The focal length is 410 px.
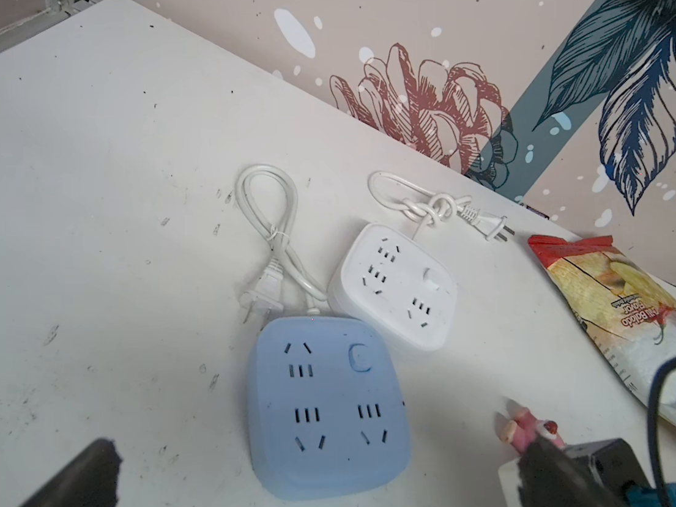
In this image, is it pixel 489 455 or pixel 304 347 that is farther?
pixel 489 455

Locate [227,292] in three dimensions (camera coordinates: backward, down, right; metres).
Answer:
(-0.305, 0.026, -0.082)

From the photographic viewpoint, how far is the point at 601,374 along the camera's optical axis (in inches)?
16.91

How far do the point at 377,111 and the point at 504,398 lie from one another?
0.349 m

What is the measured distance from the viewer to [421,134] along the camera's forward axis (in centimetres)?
54.9

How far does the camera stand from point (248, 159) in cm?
39.6

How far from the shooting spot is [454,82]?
0.500 m

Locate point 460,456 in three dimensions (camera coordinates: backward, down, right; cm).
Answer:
(-31.2, 13.5, 8.7)

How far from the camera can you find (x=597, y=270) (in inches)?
18.04

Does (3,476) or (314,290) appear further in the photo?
(314,290)

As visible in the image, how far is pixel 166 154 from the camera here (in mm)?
355

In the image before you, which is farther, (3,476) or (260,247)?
(260,247)

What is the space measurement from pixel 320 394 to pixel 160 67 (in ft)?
1.178

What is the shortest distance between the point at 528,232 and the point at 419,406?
0.303 meters

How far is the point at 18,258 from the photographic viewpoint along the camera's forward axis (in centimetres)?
25.5

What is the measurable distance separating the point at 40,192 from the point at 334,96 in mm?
358

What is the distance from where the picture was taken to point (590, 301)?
438 millimetres
